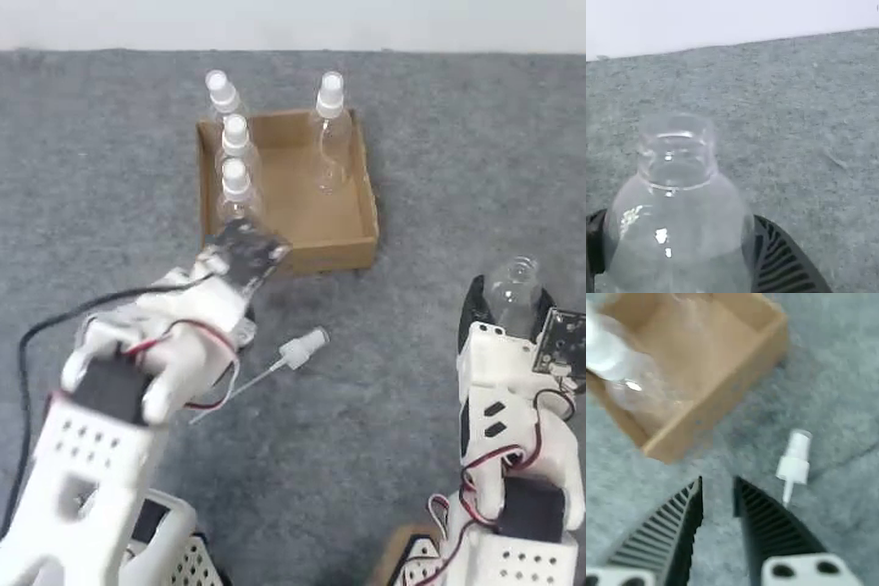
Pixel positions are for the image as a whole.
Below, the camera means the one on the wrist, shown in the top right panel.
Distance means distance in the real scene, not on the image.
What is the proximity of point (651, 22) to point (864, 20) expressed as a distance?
0.307 metres

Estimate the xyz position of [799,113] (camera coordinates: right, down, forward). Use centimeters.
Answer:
(7.3, -3.6, 45.4)

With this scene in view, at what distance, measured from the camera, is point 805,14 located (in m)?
0.571

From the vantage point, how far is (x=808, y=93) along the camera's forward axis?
19.01 inches

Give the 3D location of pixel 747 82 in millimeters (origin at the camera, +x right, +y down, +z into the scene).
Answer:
(18, -78, 494)

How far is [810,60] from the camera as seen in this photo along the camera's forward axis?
53.4 centimetres

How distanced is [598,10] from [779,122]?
25.8 centimetres

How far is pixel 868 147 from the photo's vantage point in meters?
0.421

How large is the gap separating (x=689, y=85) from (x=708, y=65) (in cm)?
5.3

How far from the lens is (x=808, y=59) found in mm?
536

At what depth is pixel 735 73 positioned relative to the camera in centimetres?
51.0

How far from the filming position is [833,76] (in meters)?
0.512

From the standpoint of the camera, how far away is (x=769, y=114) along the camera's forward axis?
0.450 meters

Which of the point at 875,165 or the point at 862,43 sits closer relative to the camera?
the point at 875,165

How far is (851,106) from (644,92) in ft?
0.779

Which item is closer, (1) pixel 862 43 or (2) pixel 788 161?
(2) pixel 788 161

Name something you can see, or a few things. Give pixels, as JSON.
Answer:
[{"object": "upright clear bottle", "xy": [677, 211]}]
